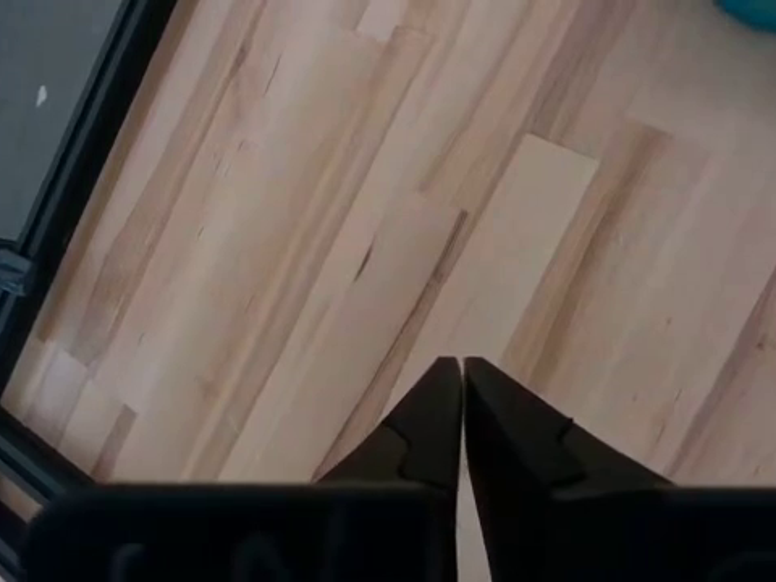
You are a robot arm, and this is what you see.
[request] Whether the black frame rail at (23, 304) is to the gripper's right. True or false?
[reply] false
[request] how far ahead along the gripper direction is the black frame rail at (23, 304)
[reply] around 0.230 m
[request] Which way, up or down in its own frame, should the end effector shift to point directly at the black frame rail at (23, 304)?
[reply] down
